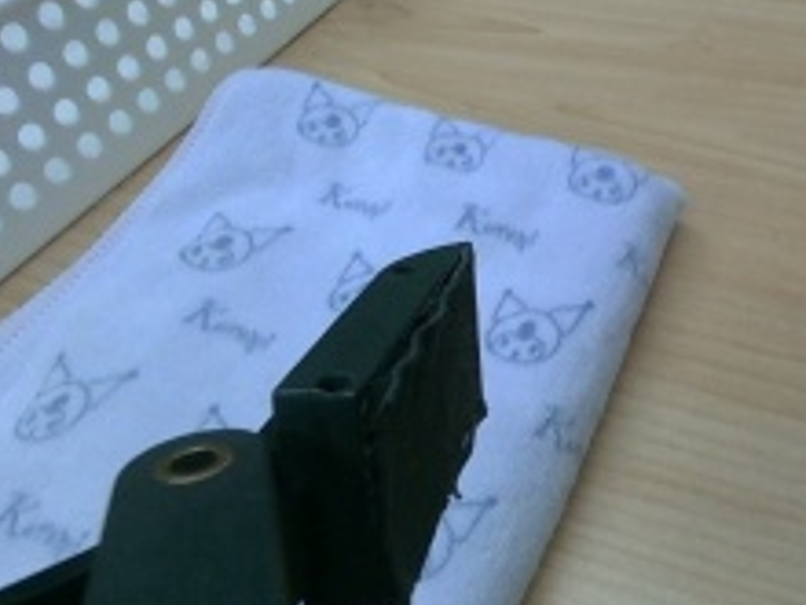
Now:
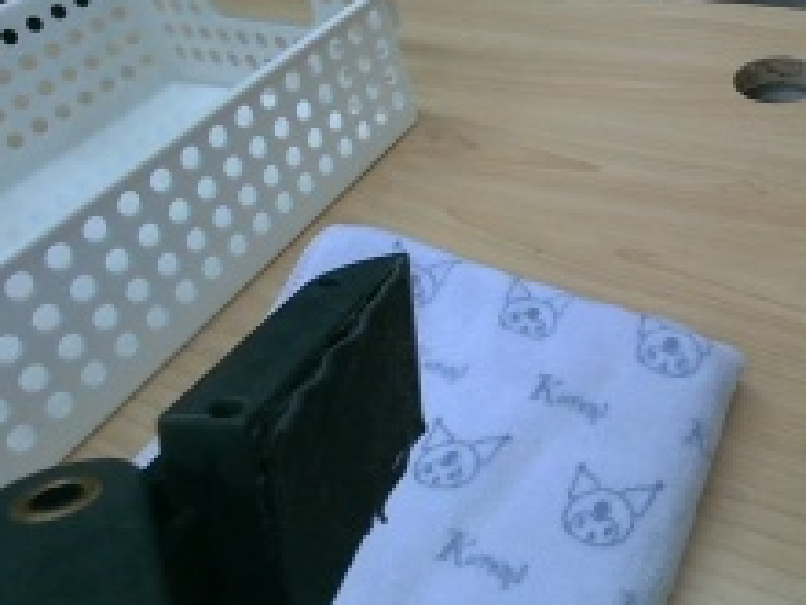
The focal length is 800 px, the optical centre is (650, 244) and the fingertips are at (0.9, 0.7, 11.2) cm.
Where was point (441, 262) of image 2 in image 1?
[362, 102]
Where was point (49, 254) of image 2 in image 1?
out of view
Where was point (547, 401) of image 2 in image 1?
[473, 230]
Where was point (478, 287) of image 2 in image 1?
[402, 126]
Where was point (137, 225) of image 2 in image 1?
[26, 63]
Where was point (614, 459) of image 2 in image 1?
[542, 281]
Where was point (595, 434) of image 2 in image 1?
[523, 260]
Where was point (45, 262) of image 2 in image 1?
out of view
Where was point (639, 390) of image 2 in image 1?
[570, 216]
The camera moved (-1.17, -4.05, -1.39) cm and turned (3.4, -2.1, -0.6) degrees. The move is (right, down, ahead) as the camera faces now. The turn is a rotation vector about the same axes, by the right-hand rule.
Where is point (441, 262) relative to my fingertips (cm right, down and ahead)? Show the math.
Match in image 1: (362, 102)
Lens distortion: small
Without the rotation = (362, 102) rotated by (-3.4, 2.1, 0.6) degrees = (398, 149)
Parallax in y = 149 - 262 = -113 px
Pixels from centre = 149 - 244 = -95 px
Depth = (focal length × move down - pixels from centre × move ahead) / parallax = (800 × (-4.05) - (-95) × (-1.39)) / (-113) = (-3240 - 132.05) / (-113) = -3372.05 / (-113) = 29.8 cm
Right of the camera = (x - centre x) × depth / focal length = (441 - 650) × 29.8 / 800 = -7.8 cm
Down from the camera = (y - centre y) × depth / focal length = (262 - 244) × 29.8 / 800 = 0.7 cm
From the fingertips = (right, down, depth) - fingertips = (-7.8, 0.7, 29.8) - (0.9, 0.7, 11.2) = (-8.7, 0.0, 18.6) cm
Between the fingers? no
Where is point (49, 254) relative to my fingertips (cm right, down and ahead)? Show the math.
Match in image 1: out of view, so can't triangulate
Depth ≈ 26.6 cm
Right of the camera ≈ -20.2 cm
Down from the camera ≈ 0.3 cm
From the fingertips = (right, down, depth) - fingertips = (-20.2, 0.3, 26.6) - (0.9, 0.7, 11.2) = (-21.1, -0.4, 15.4) cm
Between the fingers? no
